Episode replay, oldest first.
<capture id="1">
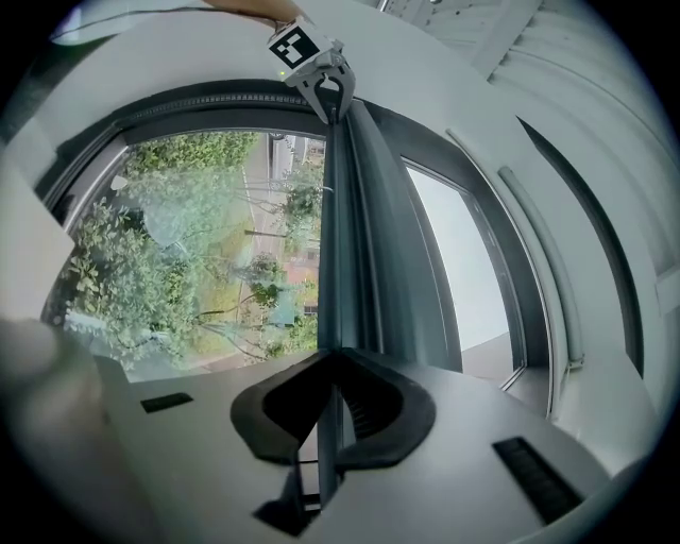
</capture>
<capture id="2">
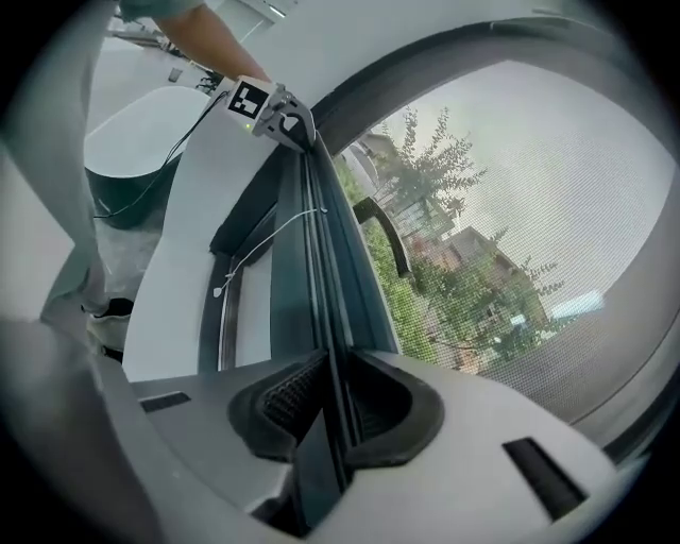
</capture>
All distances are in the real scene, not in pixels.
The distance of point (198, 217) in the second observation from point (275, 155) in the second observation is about 396mm.
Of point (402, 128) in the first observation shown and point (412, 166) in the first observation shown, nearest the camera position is point (402, 128) in the first observation shown.
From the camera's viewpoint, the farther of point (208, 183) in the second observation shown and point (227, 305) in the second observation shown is point (227, 305) in the second observation shown.
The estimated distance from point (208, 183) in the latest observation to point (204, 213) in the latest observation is 136mm.
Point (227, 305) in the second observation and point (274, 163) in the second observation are 592mm apart.
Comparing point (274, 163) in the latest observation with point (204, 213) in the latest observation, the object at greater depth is point (204, 213) in the latest observation.
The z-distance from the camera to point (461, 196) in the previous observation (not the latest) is 567mm.
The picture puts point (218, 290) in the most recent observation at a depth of 620mm.
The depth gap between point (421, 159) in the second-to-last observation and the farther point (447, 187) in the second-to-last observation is 85mm.
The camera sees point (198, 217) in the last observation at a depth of 497mm.
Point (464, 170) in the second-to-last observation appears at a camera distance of 489mm.
